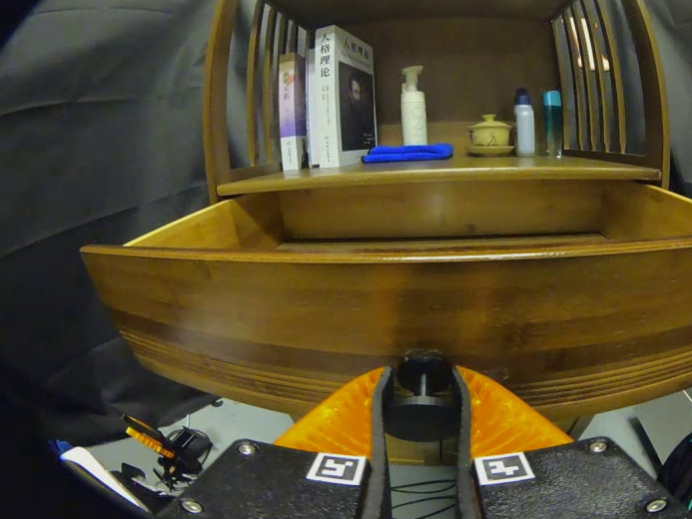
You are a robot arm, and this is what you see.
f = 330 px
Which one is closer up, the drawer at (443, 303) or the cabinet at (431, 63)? The drawer is closer.
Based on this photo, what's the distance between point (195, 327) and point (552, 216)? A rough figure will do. Roughly 0.43 m.
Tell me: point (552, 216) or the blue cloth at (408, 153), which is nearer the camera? I'd say point (552, 216).
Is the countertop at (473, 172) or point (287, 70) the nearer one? Looks like the countertop at (473, 172).
